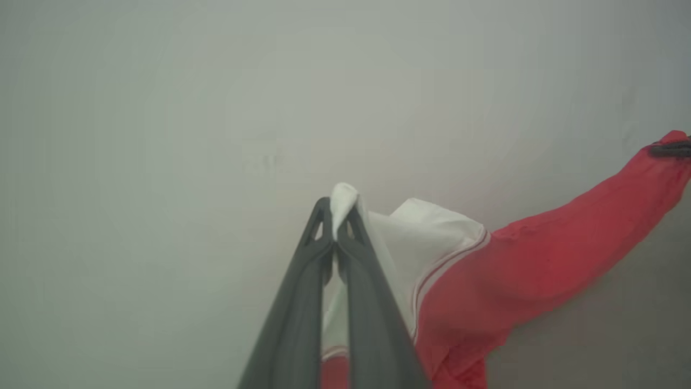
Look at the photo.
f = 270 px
- Report the point-to-point distance between the surface at (262, 47) and the surface at (212, 43). Report lengths in centimeters.
- 5.3 centimeters
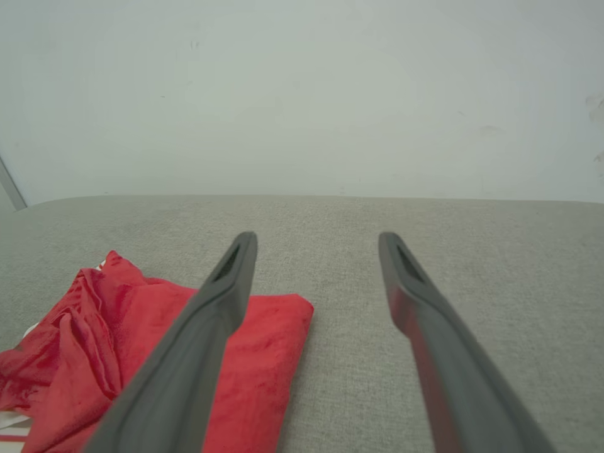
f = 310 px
- Report the point-to-point distance between the surface at (379, 219) and the surface at (371, 167). Report lengths in centimeters.
- 25.7 centimeters
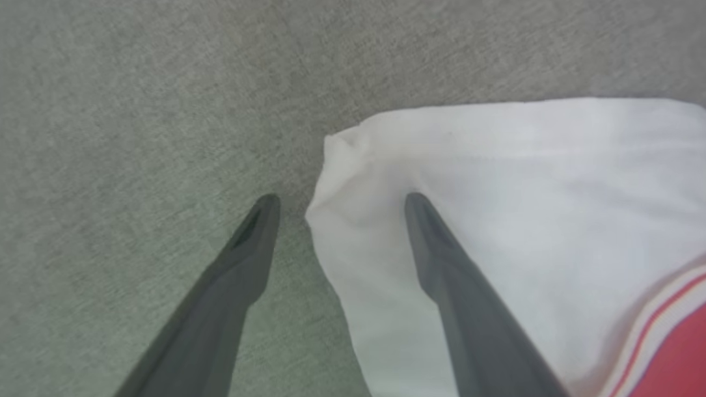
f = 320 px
- Report the point-to-point distance between the surface at (581, 241) and the surface at (379, 215). Report lengths in centimeters.
- 7.0 centimeters
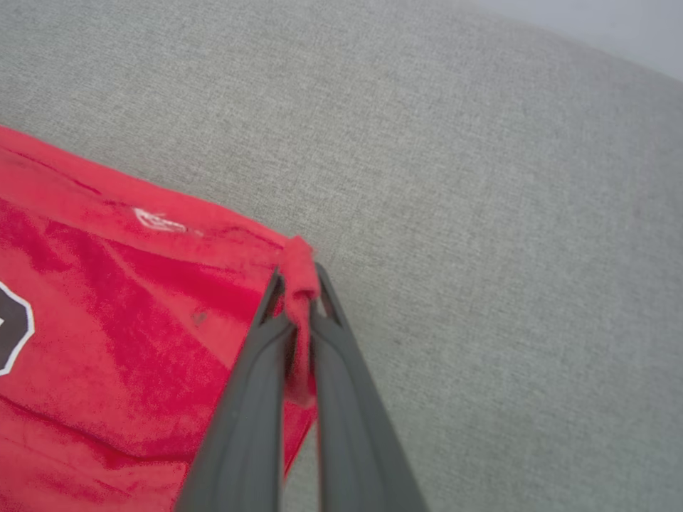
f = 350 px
- Report the point-to-point distance between the surface at (35, 60) and the surface at (457, 323). Report lengths in centimeters.
- 30.8 centimeters
